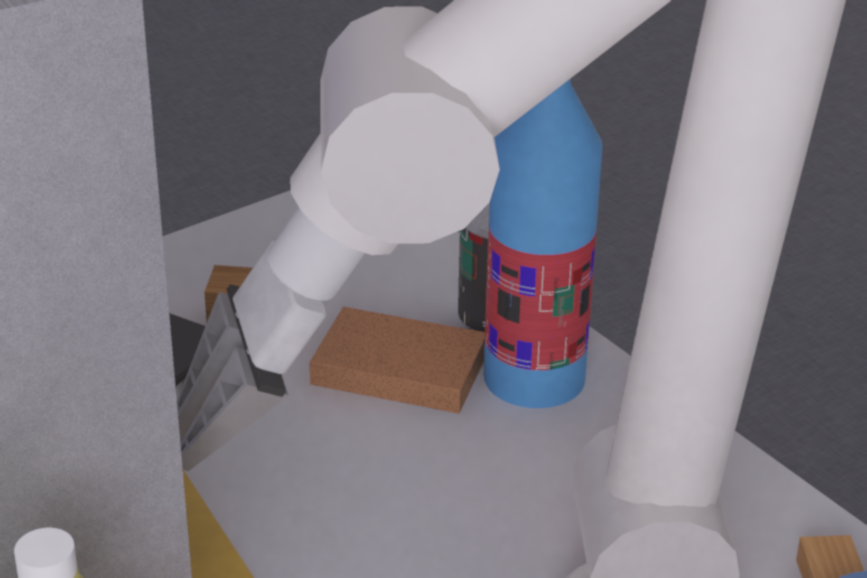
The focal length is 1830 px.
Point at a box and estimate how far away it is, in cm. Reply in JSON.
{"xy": [398, 359], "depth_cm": 155.6}
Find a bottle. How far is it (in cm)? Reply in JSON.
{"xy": [542, 253], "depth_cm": 145.6}
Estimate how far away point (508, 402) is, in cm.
154.9
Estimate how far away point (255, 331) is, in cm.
112.1
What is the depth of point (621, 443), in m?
1.194
